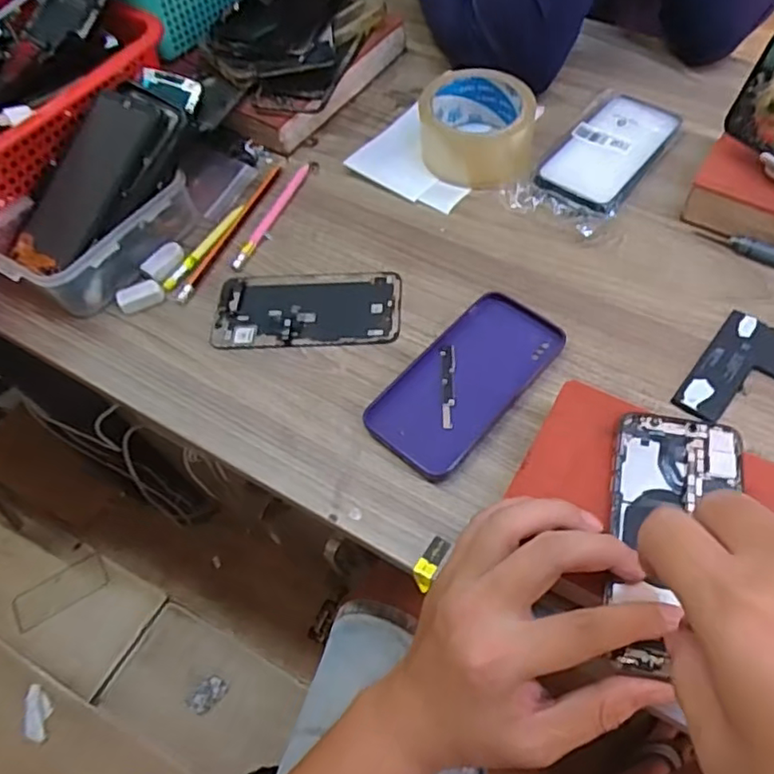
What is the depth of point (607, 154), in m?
0.533
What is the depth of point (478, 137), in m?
0.506
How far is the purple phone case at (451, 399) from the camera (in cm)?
42.8
